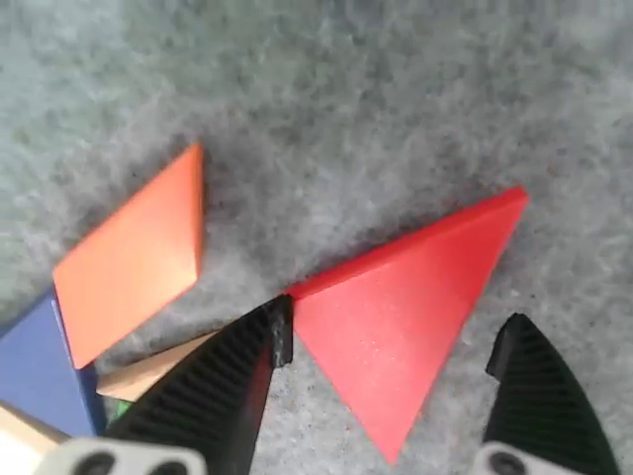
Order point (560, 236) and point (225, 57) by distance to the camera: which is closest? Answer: Point (225, 57).
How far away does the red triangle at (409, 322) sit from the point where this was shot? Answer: 119 mm.
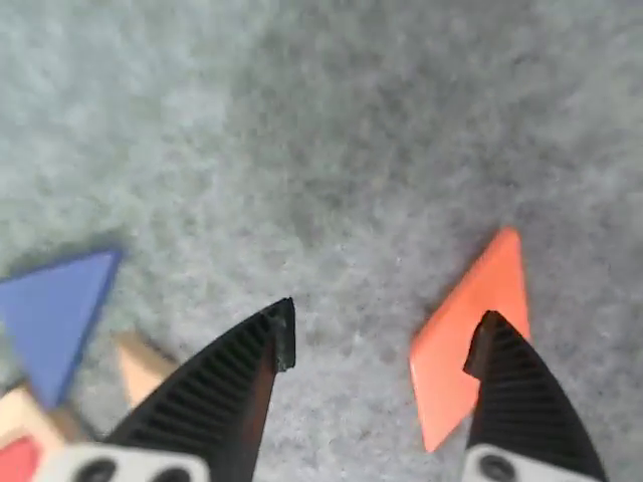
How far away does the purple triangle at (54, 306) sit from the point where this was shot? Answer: 146 mm.
